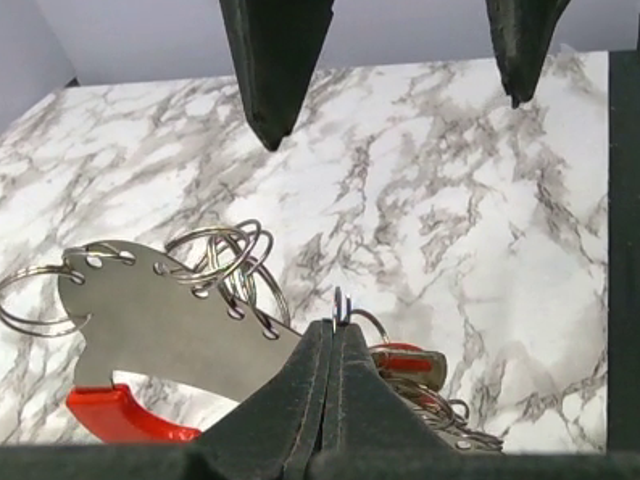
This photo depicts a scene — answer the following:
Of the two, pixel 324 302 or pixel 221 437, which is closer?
pixel 221 437

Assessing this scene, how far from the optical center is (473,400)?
1.098 feet

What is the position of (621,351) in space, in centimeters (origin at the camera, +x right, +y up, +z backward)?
(16.8, -6.3, -33.9)

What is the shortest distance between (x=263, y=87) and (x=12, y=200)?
570 millimetres

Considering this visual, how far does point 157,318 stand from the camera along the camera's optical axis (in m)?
0.167

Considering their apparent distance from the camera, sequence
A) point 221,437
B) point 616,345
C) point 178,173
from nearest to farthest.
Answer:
point 221,437 → point 616,345 → point 178,173

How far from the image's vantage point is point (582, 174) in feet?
1.530

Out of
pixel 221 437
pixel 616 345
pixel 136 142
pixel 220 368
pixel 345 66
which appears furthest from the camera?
pixel 345 66

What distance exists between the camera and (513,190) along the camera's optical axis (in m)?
0.471

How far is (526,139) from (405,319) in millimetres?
220

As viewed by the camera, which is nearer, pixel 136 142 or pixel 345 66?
pixel 136 142

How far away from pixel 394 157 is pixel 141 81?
49.1cm

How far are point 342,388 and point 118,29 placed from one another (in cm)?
85.3

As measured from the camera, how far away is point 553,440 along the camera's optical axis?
0.305 metres

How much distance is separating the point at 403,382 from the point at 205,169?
47.2 centimetres

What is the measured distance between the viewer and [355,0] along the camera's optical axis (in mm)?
713

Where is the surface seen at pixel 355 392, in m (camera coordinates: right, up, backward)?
(0.006, -0.024, -0.099)

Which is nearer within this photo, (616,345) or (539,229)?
(616,345)

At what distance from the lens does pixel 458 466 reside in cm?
3.2

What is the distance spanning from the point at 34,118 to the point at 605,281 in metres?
0.717

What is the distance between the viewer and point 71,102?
838 mm

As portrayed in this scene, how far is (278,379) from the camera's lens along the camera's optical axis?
0.107m

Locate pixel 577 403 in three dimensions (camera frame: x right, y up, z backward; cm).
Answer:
(13.4, -8.5, -31.7)
